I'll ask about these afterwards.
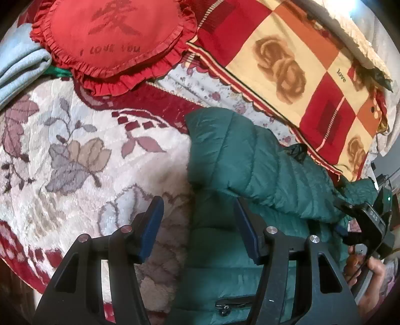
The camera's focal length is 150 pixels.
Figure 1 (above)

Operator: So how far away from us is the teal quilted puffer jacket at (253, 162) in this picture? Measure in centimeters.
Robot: approx. 21.9 cm
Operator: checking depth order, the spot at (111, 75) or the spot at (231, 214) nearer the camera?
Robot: the spot at (231, 214)
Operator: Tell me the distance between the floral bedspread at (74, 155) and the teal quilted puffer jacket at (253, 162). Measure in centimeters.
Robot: approx. 28.9 cm
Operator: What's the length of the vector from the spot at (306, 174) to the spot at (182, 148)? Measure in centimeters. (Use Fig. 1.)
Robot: approx. 25.8 cm
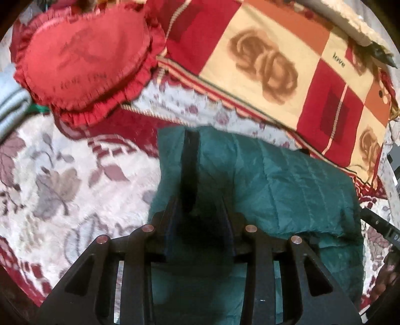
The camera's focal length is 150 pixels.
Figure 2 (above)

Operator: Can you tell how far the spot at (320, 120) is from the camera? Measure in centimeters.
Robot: approx. 31.9 cm
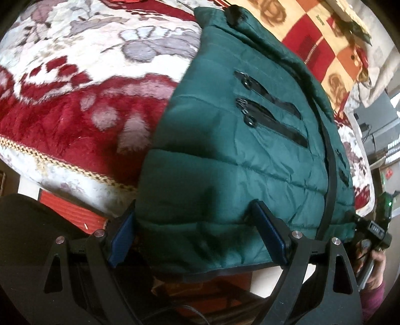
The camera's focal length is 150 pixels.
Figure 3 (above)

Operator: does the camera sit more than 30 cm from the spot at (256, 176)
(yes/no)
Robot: no
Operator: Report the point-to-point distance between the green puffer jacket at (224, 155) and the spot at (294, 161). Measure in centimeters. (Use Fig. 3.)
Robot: approx. 8.1 cm
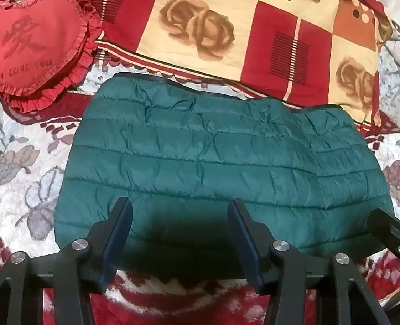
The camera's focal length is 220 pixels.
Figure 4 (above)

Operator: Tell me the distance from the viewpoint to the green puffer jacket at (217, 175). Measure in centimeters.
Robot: approx. 21.3 cm
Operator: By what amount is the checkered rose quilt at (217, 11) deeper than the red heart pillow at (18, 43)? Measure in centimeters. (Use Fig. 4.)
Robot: approx. 15.2 cm
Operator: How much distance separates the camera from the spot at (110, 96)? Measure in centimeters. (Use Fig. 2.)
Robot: approx. 30.6 cm
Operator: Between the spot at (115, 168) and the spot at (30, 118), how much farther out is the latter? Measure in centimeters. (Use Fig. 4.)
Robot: approx. 19.1 cm
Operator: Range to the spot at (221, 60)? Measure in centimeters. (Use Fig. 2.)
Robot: approx. 30.5 cm
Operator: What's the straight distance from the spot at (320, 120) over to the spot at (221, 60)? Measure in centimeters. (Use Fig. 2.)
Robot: approx. 31.3 cm
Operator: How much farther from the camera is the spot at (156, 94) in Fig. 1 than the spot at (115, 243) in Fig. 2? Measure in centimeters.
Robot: 27.3 cm
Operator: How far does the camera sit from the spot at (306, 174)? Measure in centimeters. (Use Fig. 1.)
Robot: approx. 26.4 cm
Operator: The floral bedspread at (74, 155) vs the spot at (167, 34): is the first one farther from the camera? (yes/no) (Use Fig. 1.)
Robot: no
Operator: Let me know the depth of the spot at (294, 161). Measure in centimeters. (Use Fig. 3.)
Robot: approx. 13.1 cm
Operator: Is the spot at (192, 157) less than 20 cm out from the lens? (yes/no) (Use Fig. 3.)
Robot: yes
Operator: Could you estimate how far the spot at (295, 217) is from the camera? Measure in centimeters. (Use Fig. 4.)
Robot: approx. 20.3 cm
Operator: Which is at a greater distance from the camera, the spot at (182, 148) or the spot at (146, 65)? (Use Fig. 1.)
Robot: the spot at (146, 65)
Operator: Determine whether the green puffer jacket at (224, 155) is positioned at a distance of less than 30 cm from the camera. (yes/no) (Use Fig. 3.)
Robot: yes
